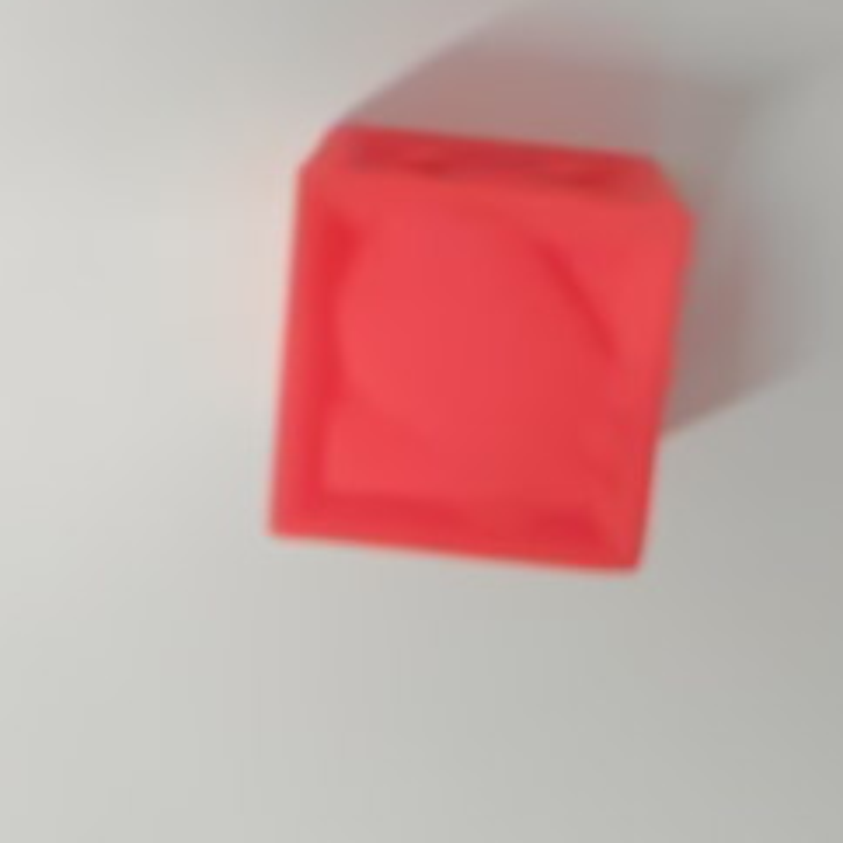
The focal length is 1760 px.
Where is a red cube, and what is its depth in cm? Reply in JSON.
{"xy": [482, 283], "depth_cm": 24.3}
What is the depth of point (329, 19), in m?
0.279
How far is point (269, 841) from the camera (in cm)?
32.1
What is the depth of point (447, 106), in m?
0.283
